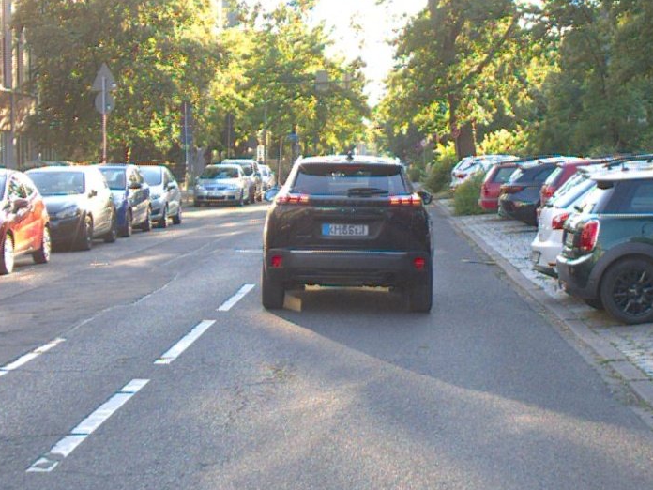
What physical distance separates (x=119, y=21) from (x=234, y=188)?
7050mm

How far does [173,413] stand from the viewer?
29.6 ft

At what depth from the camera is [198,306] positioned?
618 inches

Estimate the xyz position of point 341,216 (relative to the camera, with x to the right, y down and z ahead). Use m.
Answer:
(0.14, -0.27, 14.74)

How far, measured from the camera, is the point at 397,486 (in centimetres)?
713

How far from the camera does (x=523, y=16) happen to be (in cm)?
5718

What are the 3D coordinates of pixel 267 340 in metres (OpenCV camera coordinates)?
(-0.50, 0.76, 12.78)

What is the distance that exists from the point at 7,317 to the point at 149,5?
41.9 metres

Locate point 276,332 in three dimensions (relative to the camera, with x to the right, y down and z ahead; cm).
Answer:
(-45, 74, 1349)

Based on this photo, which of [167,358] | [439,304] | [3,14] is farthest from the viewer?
[3,14]

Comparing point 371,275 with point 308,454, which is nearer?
point 308,454

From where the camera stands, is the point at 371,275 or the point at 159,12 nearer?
the point at 371,275

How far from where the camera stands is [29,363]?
11307 mm

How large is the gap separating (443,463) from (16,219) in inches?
593

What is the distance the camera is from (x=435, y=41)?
5810cm

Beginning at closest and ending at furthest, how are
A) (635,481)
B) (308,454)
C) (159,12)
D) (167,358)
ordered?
(635,481) → (308,454) → (167,358) → (159,12)

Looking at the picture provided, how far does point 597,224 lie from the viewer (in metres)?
14.8

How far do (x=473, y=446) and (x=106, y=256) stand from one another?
1695 centimetres

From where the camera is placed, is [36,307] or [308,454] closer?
[308,454]

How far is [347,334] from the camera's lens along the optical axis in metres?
13.2

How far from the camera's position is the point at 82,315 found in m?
14.7

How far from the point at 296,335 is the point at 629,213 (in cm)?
368

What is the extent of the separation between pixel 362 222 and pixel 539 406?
5455 mm
